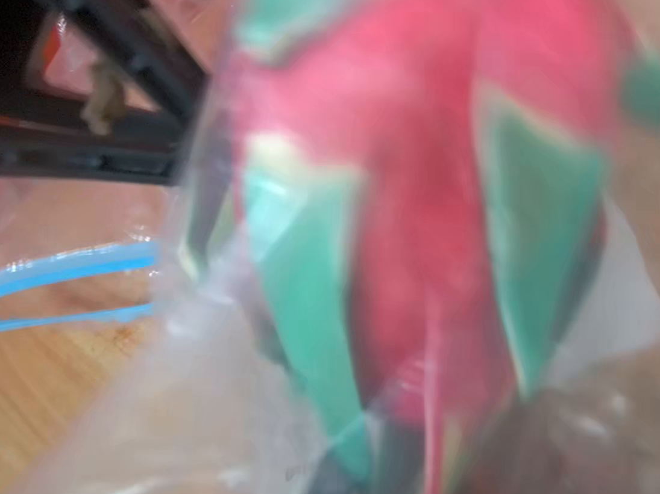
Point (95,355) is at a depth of 8.5 in.
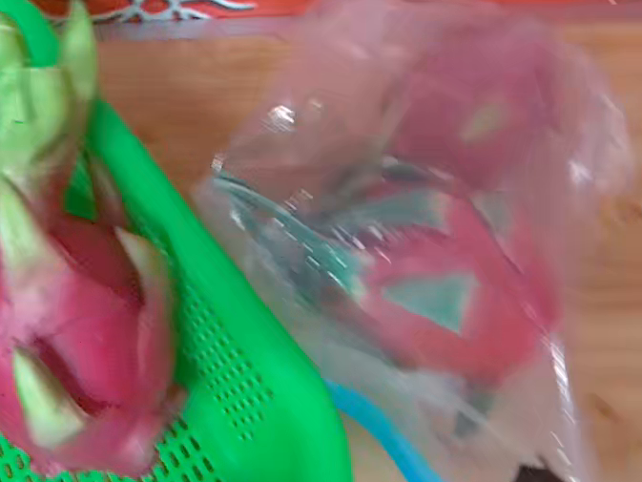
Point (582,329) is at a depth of 16.0 in.
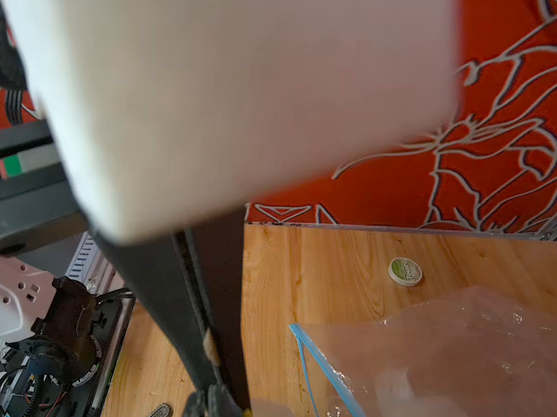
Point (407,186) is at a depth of 24.9 in.
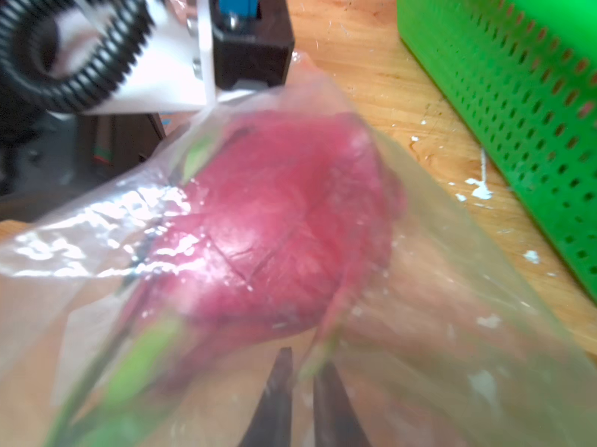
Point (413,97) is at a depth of 8.3 in.
